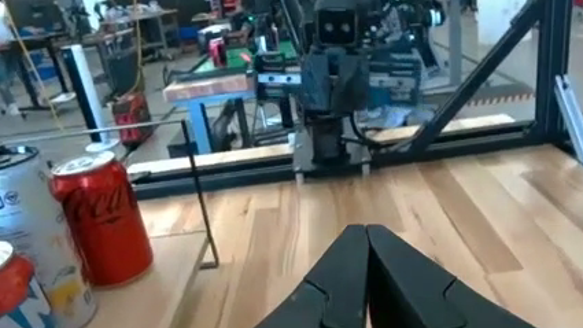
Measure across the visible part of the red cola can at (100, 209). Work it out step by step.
True size: about 12.7 cm
Opposite edges: (80, 158), (129, 281)
Size in the image = sqrt((129 - 80)^2 + (281 - 158)^2) = 132 px
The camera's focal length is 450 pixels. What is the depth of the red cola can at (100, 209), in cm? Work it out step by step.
Distance = focal length * true size / size in the image = 450 * 12.7 / 132 = 43.3 cm
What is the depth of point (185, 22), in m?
4.58
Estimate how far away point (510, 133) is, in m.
0.75
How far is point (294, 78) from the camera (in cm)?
50.5
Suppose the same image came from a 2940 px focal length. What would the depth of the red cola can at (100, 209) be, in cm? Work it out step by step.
Distance = focal length * true size / size in the image = 2940 * 12.7 / 132 = 282.9 cm
